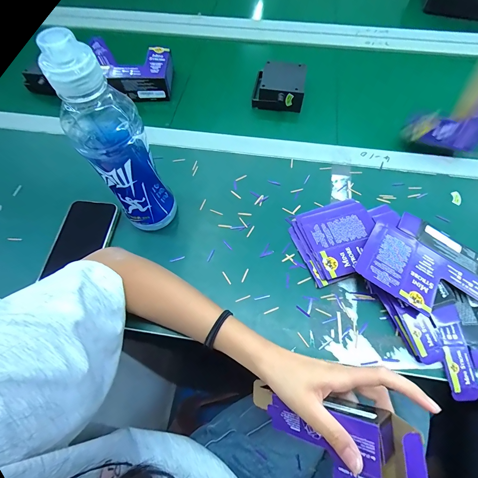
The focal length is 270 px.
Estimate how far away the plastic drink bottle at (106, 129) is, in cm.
29.0
